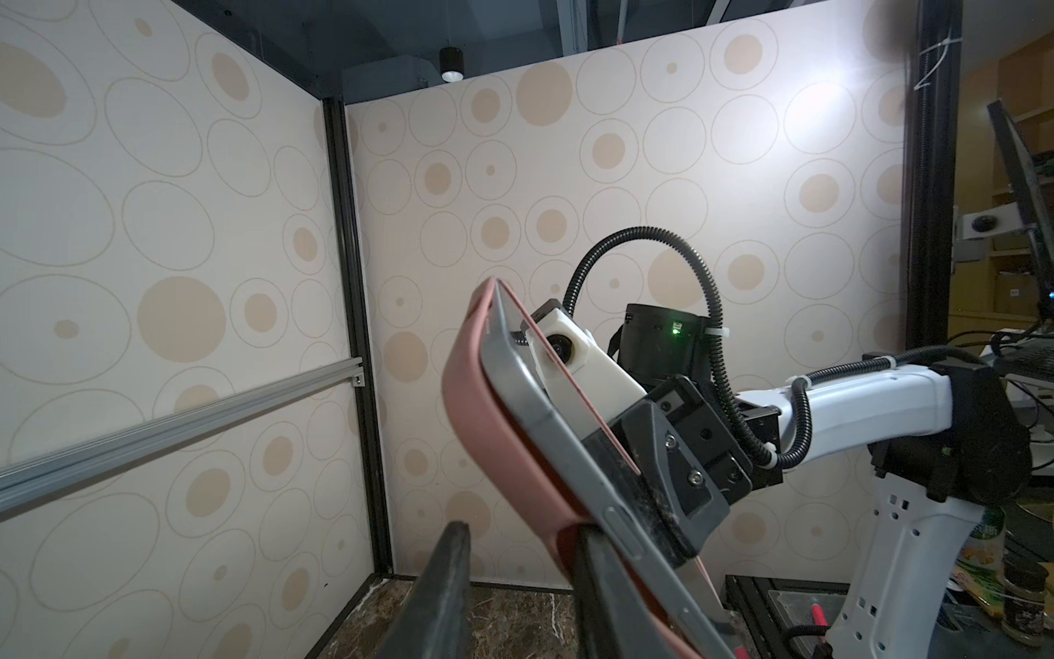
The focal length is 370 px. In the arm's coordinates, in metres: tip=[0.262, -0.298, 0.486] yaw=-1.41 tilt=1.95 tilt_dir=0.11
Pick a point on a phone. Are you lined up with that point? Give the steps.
Phone: at (561, 468)
Where the gripper would land, going straight down: (522, 537)
Gap right in the picture ≈ 0.011 m
Gap up in the picture ≈ -0.010 m (as if seen from straight overhead; perspective puts the point's pixel above the landing spot)
Picture right, in the arm's axes = (cos(yaw), sin(yaw)) = (cos(-1.41), sin(-1.41)) = (0.160, -0.987)
Picture up, in the arm's axes = (-sin(yaw), cos(yaw)) = (0.987, 0.160)
Move = gap right × picture right + gap up × picture up = 0.011 × (0.160, -0.987) + (-0.010) × (0.987, 0.160) = (-0.008, -0.012) m
New position = tip + move = (0.262, -0.298) + (-0.008, -0.012) = (0.254, -0.310) m
Length of the move = √((-0.008)² + (-0.012)²) = 0.014 m
Lined up (within 0.02 m)? 0.014 < 0.02, so yes
